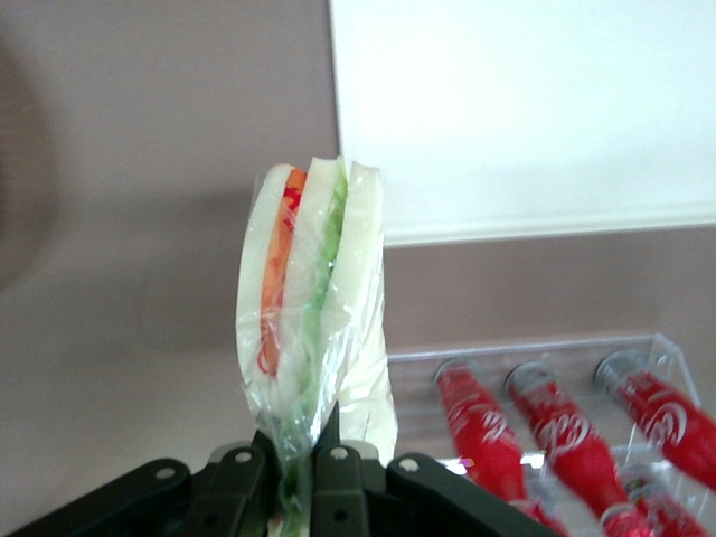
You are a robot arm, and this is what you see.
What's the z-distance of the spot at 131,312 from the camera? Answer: Approximately 417 mm.
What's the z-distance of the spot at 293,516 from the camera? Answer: Approximately 122 mm.
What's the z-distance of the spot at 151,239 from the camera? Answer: Approximately 391 mm.
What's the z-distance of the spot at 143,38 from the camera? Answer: Approximately 330 mm.
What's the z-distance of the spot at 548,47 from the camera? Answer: Approximately 340 mm.
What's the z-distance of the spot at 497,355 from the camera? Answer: Approximately 449 mm.
